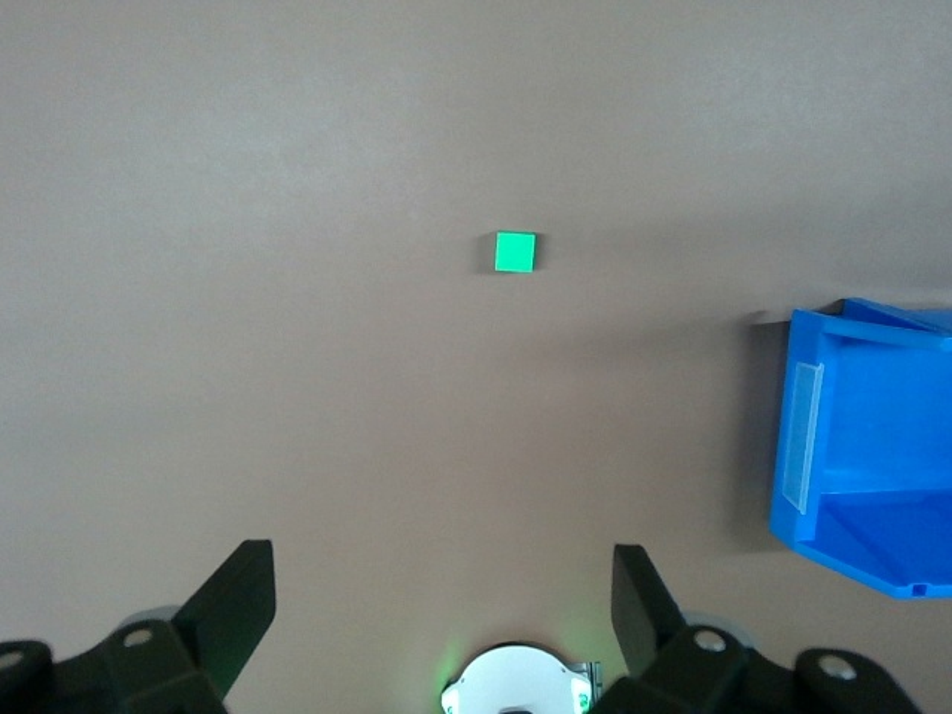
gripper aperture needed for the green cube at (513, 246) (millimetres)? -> 36 mm, roughly.
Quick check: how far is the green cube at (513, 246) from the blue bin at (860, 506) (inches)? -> About 19.2 in.
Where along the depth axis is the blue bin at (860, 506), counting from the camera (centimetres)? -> Its depth is about 64.3 cm.
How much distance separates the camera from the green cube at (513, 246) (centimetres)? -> Close to 55.7 cm.
